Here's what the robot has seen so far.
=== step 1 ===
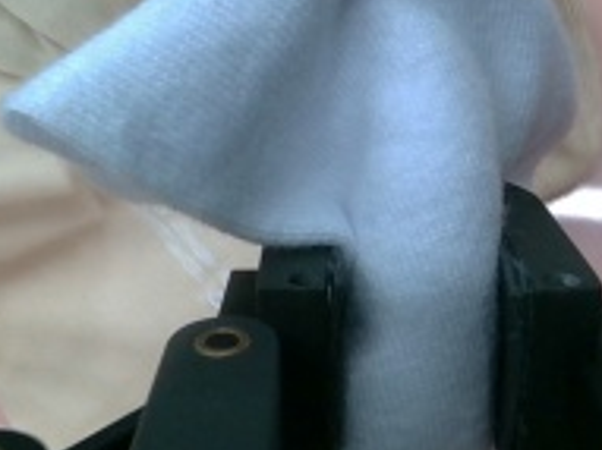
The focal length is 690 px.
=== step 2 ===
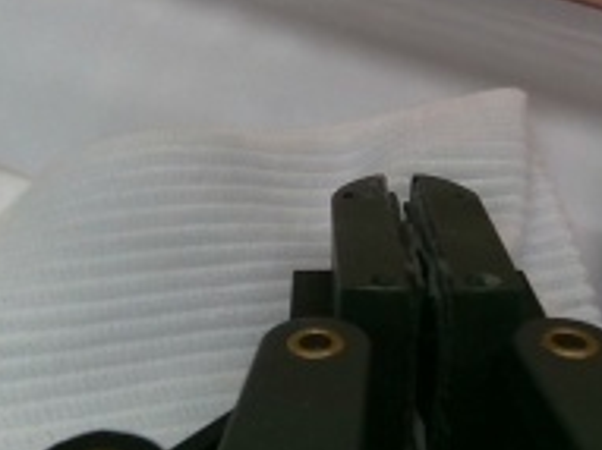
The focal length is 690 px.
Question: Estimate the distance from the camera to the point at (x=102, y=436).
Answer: Depth: 2.5 inches.

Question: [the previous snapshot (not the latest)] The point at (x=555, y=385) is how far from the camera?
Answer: About 2.9 inches.

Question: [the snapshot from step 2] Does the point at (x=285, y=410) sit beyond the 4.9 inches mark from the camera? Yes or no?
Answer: no

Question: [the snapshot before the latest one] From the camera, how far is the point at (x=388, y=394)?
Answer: 3.2 inches or so.

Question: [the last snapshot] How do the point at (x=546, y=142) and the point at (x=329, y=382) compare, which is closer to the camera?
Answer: It's the point at (x=329, y=382).

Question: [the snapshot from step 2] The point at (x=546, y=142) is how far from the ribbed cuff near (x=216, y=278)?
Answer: Approximately 2.8 inches.

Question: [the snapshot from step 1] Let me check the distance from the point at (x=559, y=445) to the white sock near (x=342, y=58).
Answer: Best guess: 2.0 inches.

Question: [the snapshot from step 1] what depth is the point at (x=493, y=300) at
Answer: It's 3.2 inches away.

